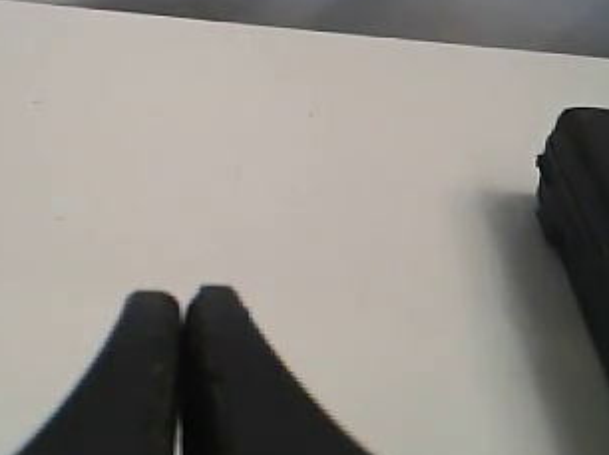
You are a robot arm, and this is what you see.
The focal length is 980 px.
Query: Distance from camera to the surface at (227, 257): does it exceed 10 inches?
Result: Yes
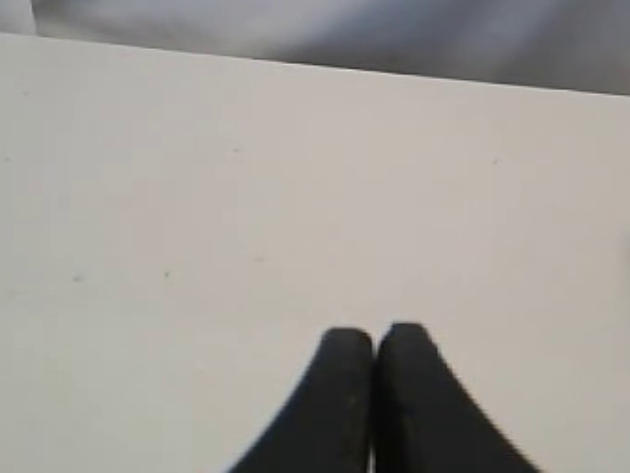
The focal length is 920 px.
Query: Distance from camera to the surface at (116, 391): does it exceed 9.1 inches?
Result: Yes
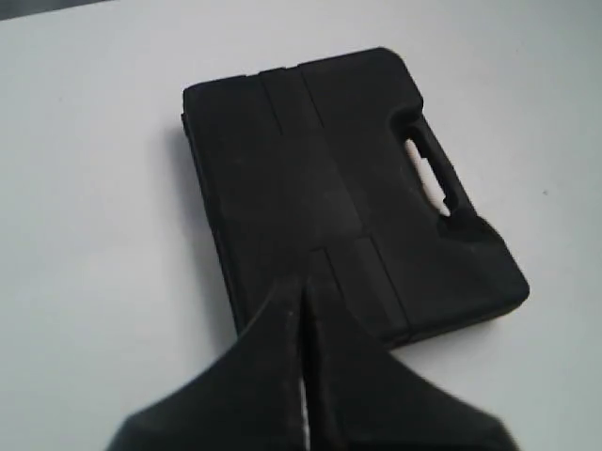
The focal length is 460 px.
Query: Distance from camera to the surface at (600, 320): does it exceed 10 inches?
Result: Yes
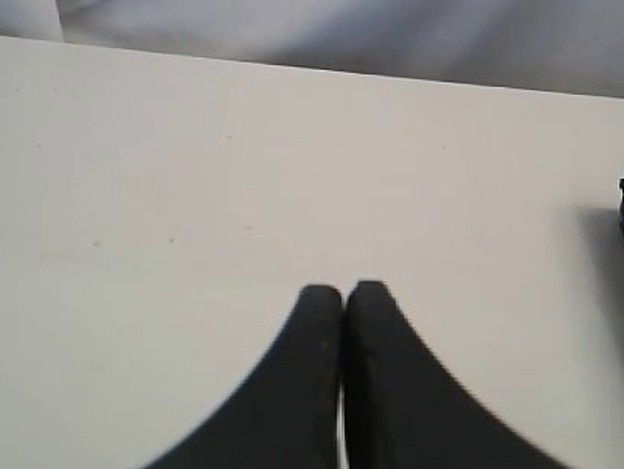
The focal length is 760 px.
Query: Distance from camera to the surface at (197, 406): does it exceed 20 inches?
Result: No
